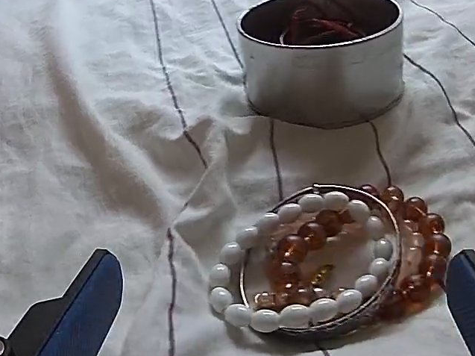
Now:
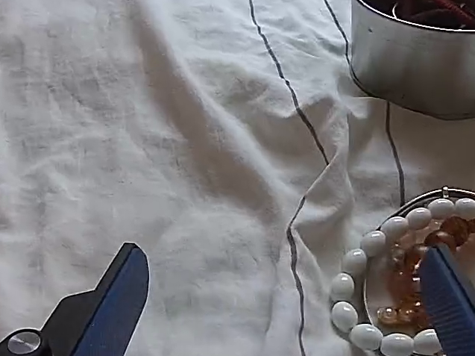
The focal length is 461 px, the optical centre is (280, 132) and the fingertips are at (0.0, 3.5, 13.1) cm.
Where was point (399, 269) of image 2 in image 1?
[273, 258]
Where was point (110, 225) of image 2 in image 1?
[28, 239]
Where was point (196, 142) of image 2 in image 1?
[99, 167]
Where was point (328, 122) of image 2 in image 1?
[207, 139]
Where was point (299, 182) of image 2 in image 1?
[185, 193]
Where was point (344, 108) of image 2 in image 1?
[222, 126]
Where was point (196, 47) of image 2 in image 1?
[105, 89]
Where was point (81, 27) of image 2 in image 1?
[9, 81]
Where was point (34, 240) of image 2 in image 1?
out of view
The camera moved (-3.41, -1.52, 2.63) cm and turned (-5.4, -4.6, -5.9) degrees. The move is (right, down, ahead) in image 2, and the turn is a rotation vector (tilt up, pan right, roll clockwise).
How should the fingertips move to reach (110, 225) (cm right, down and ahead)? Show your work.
Match in image 1: (28, 239)
Lens distortion: too large to triangulate
Depth: about 15.3 cm
Right of the camera: about -6.0 cm
Down from the camera: about 3.3 cm
Offset = (right, down, depth) - fingertips = (-6.0, 3.3, 15.3) - (0.0, 3.5, 13.1) = (-6.0, -0.2, 2.2) cm
Is that point where the fingertips would close? no
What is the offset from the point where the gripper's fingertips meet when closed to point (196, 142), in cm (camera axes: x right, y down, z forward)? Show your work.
Match in image 1: (99, 167)
Lens distortion: too large to triangulate
Depth: about 18.4 cm
Right of the camera = (x - centre x) * depth / focal length = (196 - 280) * 18.4 / 461 = -3.4 cm
Down from the camera = (y - centre y) * depth / focal length = (142 - 132) * 18.4 / 461 = 0.4 cm
Offset = (right, down, depth) - fingertips = (-3.4, 0.4, 18.4) - (0.0, 3.5, 13.1) = (-3.4, -3.1, 5.3) cm
Is that point where the fingertips would close? no
